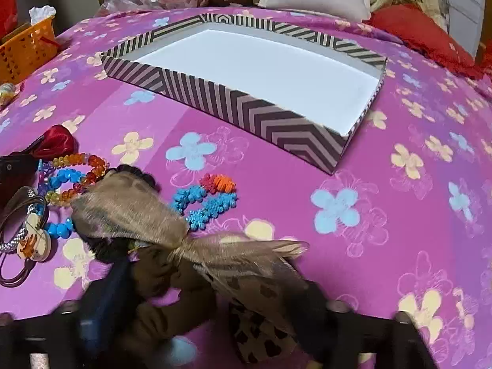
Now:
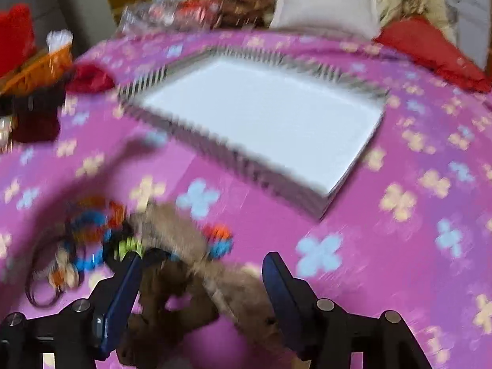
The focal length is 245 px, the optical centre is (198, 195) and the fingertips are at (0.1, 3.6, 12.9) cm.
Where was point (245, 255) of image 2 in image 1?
[252, 211]
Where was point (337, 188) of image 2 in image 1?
[349, 137]
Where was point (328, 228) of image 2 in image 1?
[342, 182]
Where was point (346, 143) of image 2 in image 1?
[351, 100]
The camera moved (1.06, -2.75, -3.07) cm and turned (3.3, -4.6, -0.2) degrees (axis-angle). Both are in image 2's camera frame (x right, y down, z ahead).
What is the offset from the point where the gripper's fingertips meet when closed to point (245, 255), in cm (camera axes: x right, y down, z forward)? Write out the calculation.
In image 1: (252, 211)
Lens distortion: too large to triangulate
Estimated depth ≈ 17.8 cm
Right of the camera ≈ 3.5 cm
Down from the camera ≈ 4.5 cm
From the fingertips = (right, down, depth) - fingertips = (3.5, 4.5, 17.8) - (0.1, 3.6, 12.9) = (3.4, 0.9, 4.9) cm
Is that point where the fingertips would close? no
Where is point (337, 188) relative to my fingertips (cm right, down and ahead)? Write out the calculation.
In image 1: (349, 137)
Lens distortion: too large to triangulate
Estimated depth ≈ 16.6 cm
Right of the camera ≈ 10.6 cm
Down from the camera ≈ -0.5 cm
From the fingertips = (right, down, depth) - fingertips = (10.6, -0.5, 16.6) - (0.1, 3.6, 12.9) = (10.5, -4.1, 3.7) cm
Is that point where the fingertips would close? no
